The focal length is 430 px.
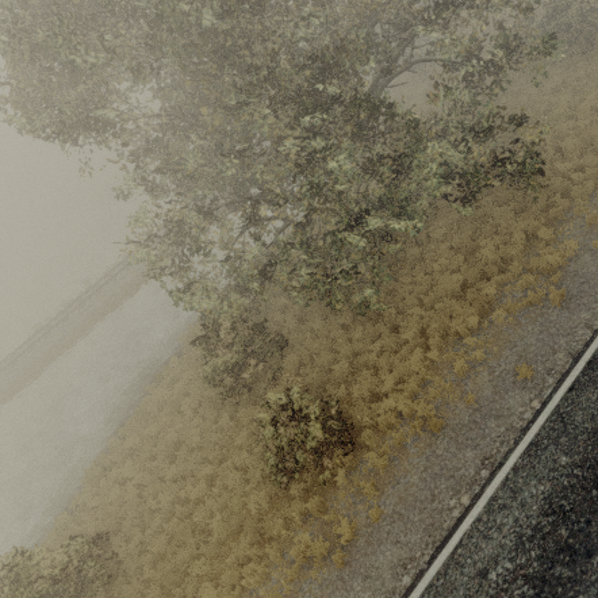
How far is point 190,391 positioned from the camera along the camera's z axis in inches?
730

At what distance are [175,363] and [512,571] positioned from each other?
16690mm

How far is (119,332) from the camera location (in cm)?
2840

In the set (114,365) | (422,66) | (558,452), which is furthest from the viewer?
(422,66)

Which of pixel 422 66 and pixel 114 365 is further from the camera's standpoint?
pixel 422 66

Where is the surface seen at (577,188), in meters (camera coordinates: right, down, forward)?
(9.75, -3.85, 14.29)

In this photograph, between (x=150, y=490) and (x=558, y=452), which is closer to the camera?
(x=558, y=452)

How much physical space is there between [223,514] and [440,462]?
21.8 feet

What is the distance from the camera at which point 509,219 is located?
15.3m

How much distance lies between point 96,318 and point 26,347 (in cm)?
621

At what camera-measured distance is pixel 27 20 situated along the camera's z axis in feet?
39.0

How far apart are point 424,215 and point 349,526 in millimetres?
9921

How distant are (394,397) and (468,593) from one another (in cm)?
526

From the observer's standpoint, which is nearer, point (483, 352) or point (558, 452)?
point (558, 452)

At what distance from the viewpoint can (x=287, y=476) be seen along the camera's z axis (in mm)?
12319

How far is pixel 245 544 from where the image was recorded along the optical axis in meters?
11.9

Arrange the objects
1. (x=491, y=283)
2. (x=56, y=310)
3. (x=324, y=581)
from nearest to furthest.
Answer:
(x=324, y=581), (x=491, y=283), (x=56, y=310)

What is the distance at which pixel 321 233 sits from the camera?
14967mm

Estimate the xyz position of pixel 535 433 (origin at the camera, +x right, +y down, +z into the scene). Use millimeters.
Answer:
(5573, 3176, 9515)

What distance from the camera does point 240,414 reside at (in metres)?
15.8

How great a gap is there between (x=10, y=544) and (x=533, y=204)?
24750 millimetres

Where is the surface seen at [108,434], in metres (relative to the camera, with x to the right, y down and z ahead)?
(-8.49, 6.22, 20.53)
